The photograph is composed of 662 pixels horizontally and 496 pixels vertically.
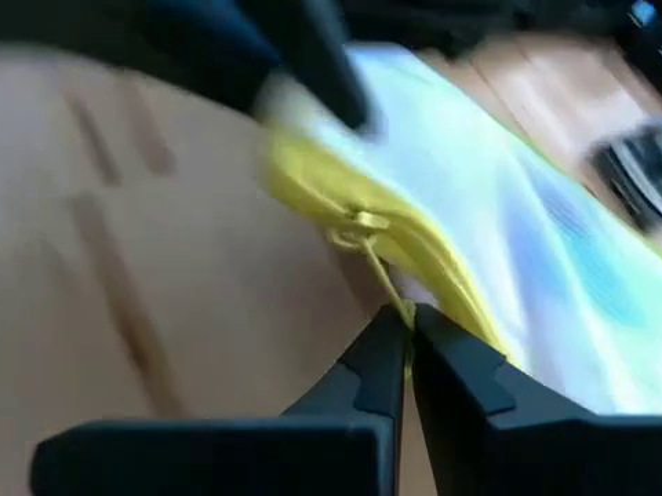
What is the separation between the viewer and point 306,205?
88mm

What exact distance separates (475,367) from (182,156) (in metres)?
0.16

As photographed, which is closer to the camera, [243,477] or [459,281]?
[243,477]

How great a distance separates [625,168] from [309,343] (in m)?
0.27

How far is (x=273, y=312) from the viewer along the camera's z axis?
18.0 cm

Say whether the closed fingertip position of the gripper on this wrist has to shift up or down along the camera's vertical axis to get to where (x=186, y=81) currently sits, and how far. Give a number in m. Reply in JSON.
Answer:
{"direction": "up", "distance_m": 0.050}

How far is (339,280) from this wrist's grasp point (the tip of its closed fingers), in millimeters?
89

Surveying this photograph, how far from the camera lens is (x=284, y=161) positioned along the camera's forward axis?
87 mm

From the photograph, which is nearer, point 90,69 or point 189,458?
point 189,458

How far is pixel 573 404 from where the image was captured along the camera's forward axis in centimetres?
5.8

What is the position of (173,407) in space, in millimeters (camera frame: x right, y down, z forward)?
(-52, 53, 153)

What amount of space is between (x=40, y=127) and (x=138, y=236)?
0.188ft

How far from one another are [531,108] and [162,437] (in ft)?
1.10

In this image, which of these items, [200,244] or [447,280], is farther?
[200,244]

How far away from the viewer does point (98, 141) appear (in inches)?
7.29

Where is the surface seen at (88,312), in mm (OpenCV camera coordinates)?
(-81, 22, 157)

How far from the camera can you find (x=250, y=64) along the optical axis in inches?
3.42

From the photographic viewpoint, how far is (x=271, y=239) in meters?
0.19

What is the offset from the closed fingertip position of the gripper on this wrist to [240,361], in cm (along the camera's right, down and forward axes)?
(-5.2, 2.3, 5.9)

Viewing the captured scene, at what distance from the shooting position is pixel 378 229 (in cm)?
8.8

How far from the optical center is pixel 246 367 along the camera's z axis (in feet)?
0.55

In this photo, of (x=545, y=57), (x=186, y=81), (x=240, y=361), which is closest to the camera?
(x=186, y=81)

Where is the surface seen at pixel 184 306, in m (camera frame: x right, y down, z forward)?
(-0.054, 0.021, 0.169)

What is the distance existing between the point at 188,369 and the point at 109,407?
0.084 feet

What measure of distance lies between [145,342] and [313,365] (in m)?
0.06

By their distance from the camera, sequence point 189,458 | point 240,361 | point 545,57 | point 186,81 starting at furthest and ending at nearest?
point 545,57
point 240,361
point 186,81
point 189,458

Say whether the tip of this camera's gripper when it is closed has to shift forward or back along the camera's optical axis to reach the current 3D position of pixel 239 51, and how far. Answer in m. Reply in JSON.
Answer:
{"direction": "back", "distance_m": 0.022}
